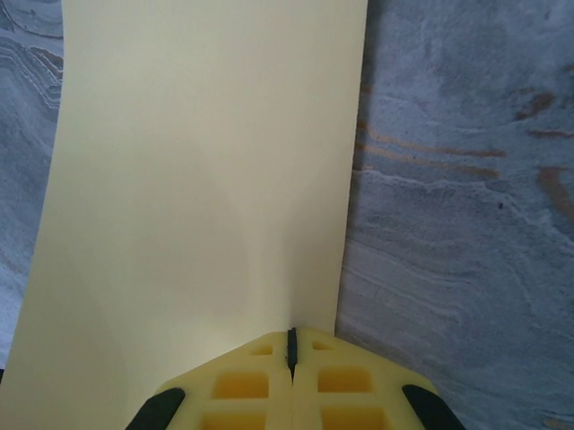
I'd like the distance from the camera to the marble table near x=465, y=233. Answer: 6.6 cm
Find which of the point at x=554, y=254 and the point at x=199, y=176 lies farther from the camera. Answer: the point at x=199, y=176
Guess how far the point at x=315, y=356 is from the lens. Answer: 7.5 cm
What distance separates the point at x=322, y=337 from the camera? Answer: 8.4 cm
